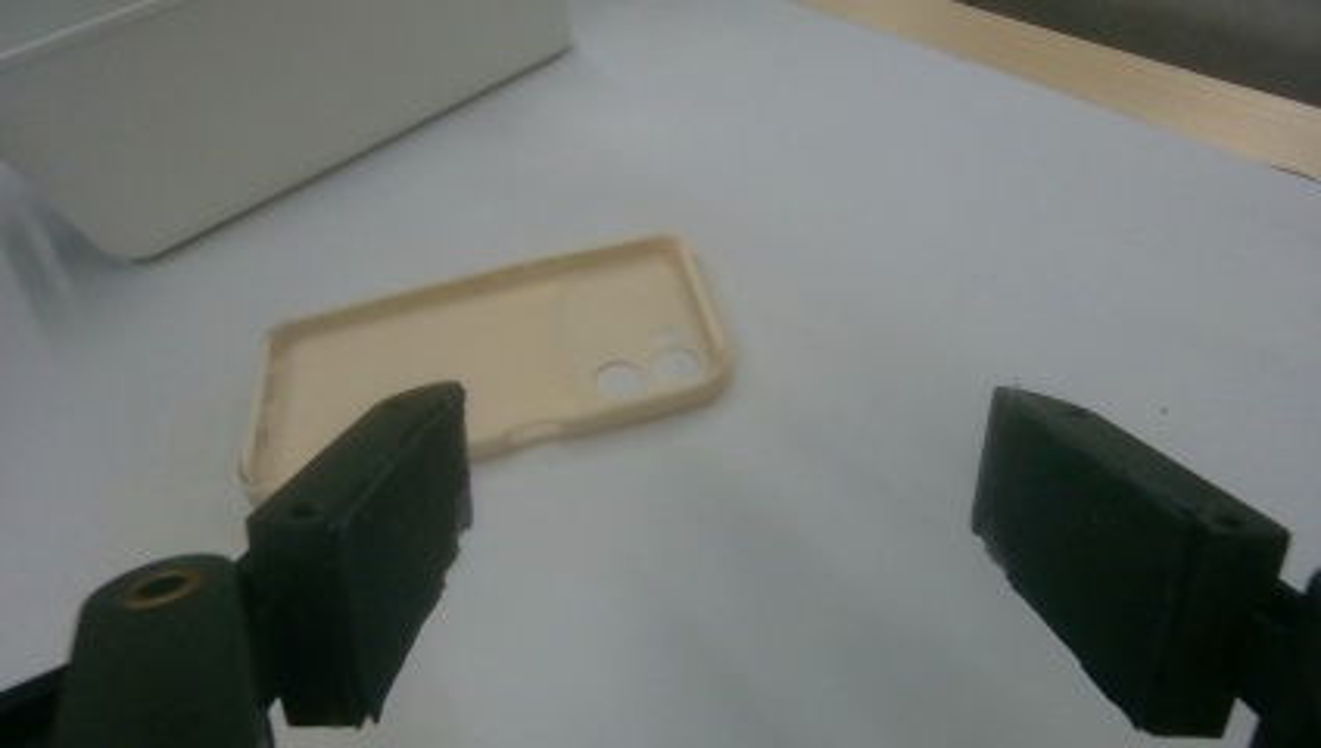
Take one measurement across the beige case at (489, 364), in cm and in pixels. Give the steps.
Real span ≈ 17.0 cm
Edges: (254, 422), (711, 311)
Apparent span = √((711 − 254)² + (422 − 311)²) = 470 px
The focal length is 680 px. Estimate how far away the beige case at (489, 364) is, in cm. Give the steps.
Distance from the camera = focal length × real span / apparent span = 680 × 17.0 / 470 = 24.6 cm
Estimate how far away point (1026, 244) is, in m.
0.260
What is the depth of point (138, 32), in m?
0.257
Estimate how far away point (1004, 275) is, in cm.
25.2
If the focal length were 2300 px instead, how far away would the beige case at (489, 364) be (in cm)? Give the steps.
Distance from the camera = focal length × real span / apparent span = 2300 × 17.0 / 470 = 83.2 cm
